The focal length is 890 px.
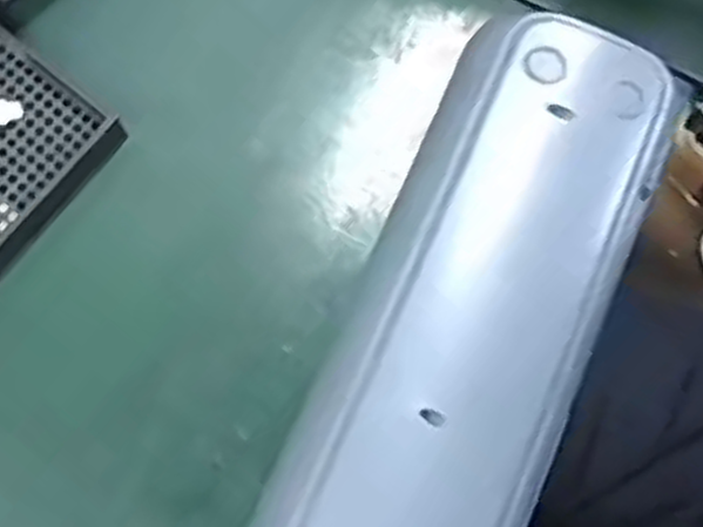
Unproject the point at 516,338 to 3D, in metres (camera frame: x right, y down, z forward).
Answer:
(0.055, 0.025, 0.316)

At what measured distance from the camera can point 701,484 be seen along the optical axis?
50.3 centimetres

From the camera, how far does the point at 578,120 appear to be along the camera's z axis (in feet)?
1.067

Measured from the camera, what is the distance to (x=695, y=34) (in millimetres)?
443

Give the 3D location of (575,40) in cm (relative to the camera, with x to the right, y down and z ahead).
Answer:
(8.0, -8.2, 33.3)

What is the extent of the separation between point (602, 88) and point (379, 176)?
0.346 feet

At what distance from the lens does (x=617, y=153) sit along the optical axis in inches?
12.98

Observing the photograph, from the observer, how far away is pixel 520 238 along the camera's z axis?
0.321 meters

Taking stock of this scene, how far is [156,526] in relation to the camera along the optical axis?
1.225ft

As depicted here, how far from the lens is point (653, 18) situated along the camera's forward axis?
17.34 inches

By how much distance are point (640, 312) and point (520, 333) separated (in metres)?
0.289

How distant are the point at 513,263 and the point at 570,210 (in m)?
0.028

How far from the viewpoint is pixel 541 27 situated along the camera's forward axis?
335mm

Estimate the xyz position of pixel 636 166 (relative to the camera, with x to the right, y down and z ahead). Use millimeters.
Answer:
(100, -36, 334)

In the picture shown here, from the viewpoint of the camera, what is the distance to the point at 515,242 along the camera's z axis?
321 mm
